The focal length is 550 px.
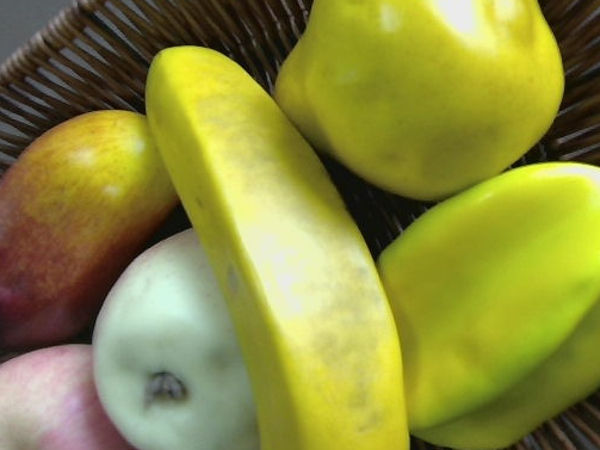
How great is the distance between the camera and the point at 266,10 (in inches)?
8.22

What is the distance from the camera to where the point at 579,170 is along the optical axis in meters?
0.138

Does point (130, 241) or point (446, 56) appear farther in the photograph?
point (130, 241)

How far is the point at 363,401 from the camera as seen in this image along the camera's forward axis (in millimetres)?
136

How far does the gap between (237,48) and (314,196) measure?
0.309 ft

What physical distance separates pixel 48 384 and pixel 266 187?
114 millimetres

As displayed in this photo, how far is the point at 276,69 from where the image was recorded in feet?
0.718

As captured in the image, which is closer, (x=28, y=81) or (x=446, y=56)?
(x=446, y=56)

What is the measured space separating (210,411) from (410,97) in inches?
4.15

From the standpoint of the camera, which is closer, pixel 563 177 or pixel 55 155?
pixel 563 177

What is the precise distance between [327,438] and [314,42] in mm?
102

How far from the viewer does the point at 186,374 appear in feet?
0.539

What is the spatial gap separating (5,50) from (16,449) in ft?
0.608

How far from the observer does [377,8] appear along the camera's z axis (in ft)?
0.436

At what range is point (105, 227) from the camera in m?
0.200

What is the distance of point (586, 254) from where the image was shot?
0.428 ft

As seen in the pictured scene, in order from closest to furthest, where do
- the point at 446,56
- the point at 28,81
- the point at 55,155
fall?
1. the point at 446,56
2. the point at 55,155
3. the point at 28,81

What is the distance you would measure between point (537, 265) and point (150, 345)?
111 mm

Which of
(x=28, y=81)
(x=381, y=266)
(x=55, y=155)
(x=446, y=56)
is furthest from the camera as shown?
(x=28, y=81)

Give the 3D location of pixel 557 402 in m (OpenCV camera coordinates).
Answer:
(0.074, 0.051, 0.157)

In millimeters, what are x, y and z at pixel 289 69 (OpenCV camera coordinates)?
(-3, -49, 174)

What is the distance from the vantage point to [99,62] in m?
0.217

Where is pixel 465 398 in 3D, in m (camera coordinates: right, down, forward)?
(0.043, 0.045, 0.143)
